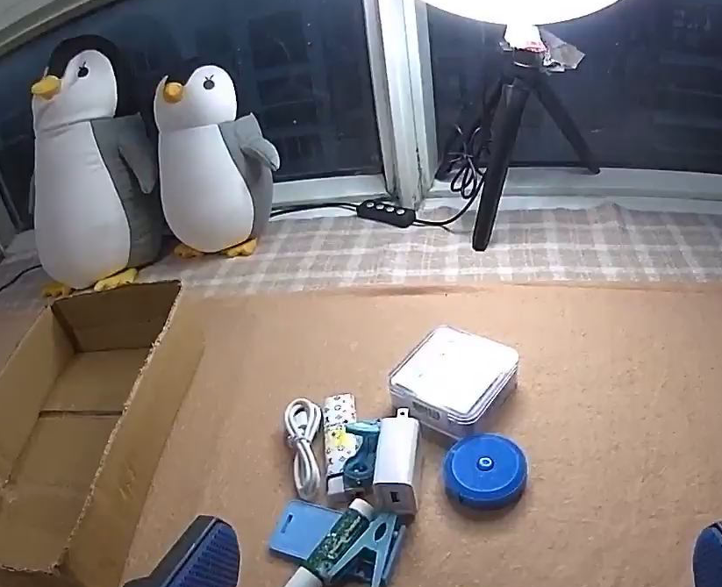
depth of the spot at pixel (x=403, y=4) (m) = 0.479
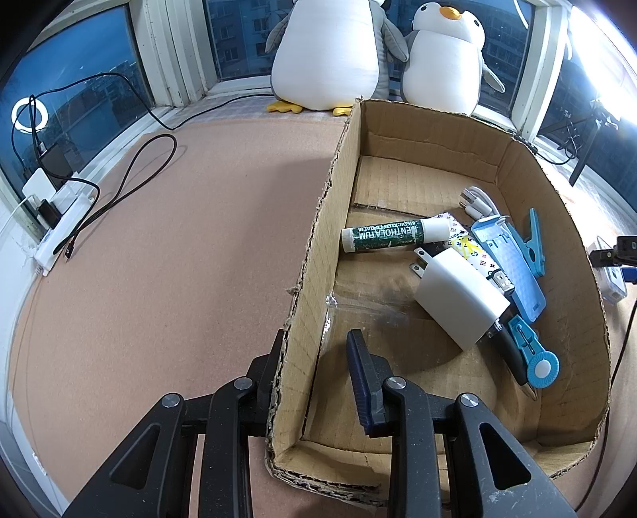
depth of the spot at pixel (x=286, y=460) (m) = 0.060
